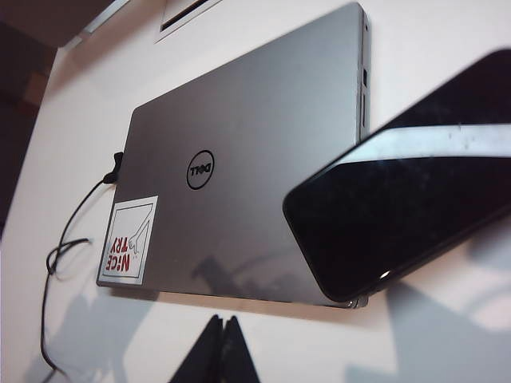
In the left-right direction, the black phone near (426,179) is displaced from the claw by 9.9 centimetres right.
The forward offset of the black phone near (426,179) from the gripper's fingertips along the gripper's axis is 11.5 centimetres.
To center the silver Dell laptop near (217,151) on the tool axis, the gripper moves 3.6 centimetres left and 6.4 centimetres down.
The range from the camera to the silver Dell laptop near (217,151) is 33.9 centimetres.
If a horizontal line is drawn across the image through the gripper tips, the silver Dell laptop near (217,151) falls above it.
